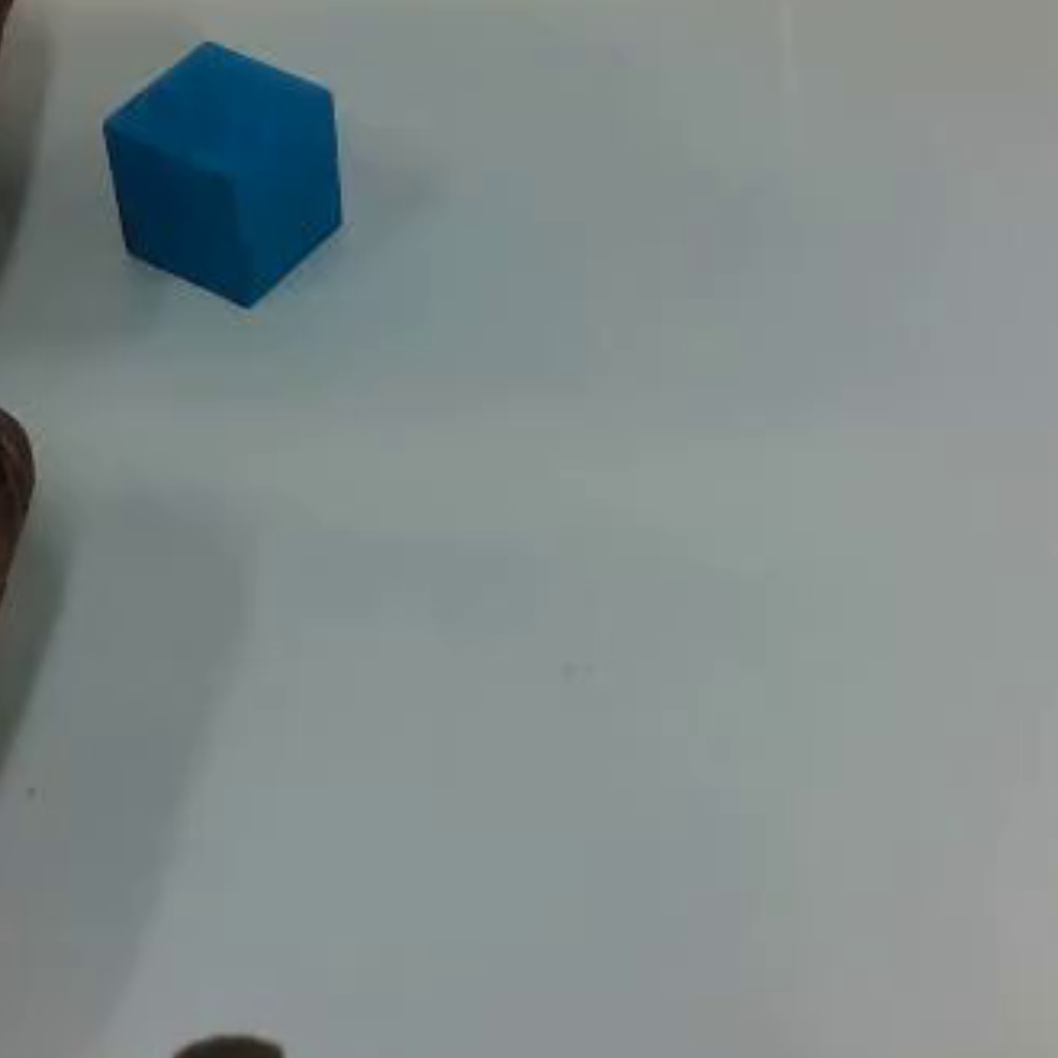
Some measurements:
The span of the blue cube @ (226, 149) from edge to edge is 77 millimeters.
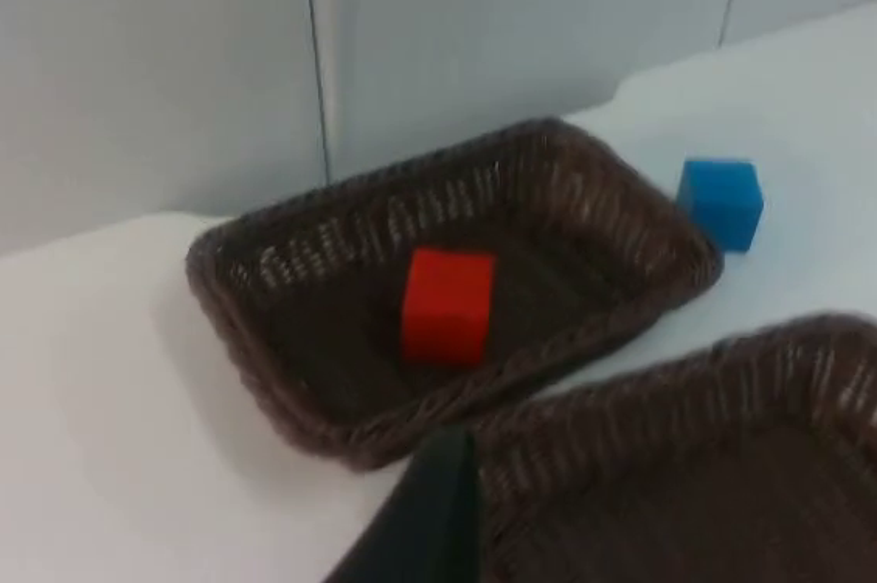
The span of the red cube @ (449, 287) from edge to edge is 48 millimeters.
